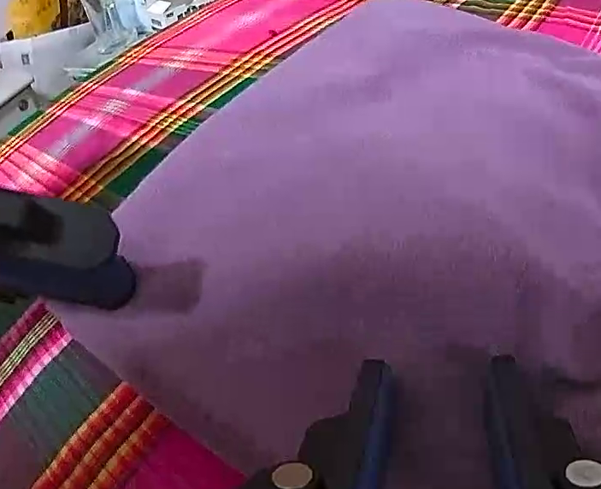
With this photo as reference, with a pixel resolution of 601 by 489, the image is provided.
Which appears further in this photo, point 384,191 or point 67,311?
point 67,311

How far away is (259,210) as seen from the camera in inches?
6.84

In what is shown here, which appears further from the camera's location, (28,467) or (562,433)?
(28,467)

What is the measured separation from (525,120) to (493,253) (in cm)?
6.3

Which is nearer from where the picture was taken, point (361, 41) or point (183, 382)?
point (183, 382)

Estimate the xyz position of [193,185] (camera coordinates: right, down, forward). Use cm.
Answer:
(-4.1, -2.2, 19.6)

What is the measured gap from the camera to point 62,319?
0.602 feet

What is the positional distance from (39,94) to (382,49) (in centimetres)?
103.5

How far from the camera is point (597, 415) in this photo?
3.80 inches

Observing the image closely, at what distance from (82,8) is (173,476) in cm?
132.8

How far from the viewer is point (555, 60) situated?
187mm

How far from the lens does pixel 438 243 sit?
0.140m

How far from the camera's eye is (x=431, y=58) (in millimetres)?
213

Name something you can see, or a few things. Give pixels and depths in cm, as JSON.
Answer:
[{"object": "purple sweater", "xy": [490, 219], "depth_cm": 14.0}]

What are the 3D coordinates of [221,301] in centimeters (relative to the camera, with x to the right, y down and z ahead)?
(-2.4, 1.7, 15.7)

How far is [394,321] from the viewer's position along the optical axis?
133 mm

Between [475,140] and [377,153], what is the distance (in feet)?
0.111

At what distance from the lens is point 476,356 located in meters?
0.120
